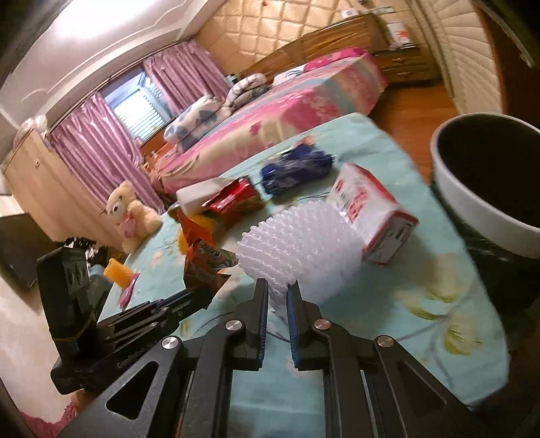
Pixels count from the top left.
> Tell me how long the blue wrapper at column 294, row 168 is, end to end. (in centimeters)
9.1 cm
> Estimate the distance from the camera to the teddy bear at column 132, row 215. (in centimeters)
49.7 cm
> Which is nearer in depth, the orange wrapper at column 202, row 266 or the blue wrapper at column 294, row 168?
The orange wrapper
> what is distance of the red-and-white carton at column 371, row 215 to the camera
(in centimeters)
11.7 cm
